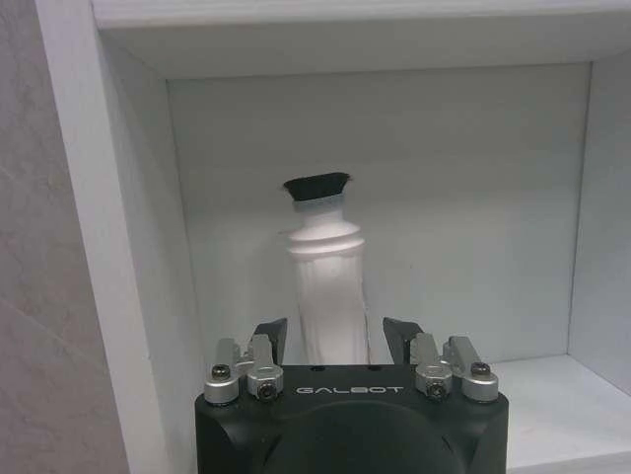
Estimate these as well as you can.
How far back from the lens is the bottle at 328,276? Tell me briefly.
Estimated at 7.2 inches.
Determine whether the surface at 483,291 is located at a distance greater than 7 inches from the camera. True or false?
true
Which is more close to camera, the surface at 555,342 or the surface at 220,234? Answer in a sentence.
That would be the surface at 220,234.
Does the surface at 572,313 or the surface at 211,100 sit farther from the camera? Answer in a sentence.
The surface at 572,313 is more distant.
Estimate the distance from the camera to the surface at 457,230. Tell me briefly.
Looks like 9.9 inches.
Please compute the straight-line distance between the bottle at 328,276 and the surface at 285,298. Answer in a sentence.
It's about 2.9 inches.
